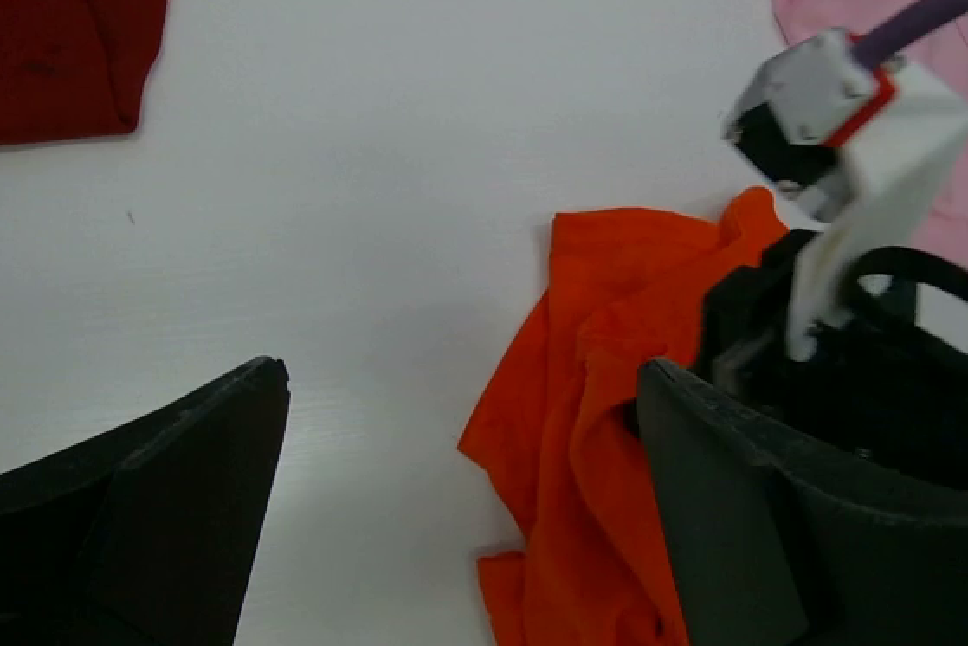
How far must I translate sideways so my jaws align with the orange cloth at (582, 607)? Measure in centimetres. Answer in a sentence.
Lining my fingers up with the orange cloth takes a sideways move of 5.0 centimeters right.
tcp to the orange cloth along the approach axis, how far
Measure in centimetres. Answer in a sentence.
The axial distance from the jaws to the orange cloth is 0.6 centimeters.
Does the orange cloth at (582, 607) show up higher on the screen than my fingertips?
No.
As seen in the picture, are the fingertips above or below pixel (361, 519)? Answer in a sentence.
In the picture, the fingertips are above pixel (361, 519).
